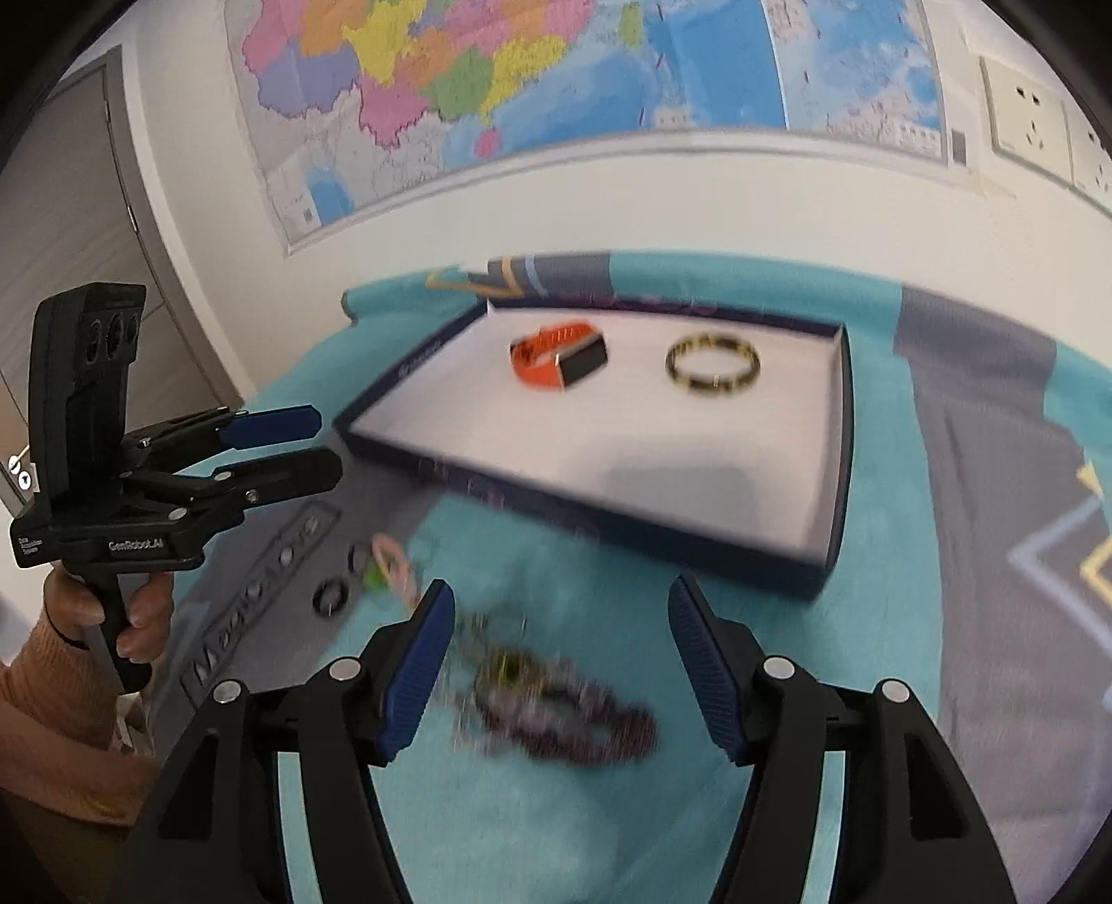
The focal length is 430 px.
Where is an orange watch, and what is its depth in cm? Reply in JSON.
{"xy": [554, 359], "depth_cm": 25.6}
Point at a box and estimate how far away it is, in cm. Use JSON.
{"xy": [735, 485], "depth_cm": 18.9}
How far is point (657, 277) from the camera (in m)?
0.33
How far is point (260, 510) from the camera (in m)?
0.26
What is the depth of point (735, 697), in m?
0.07
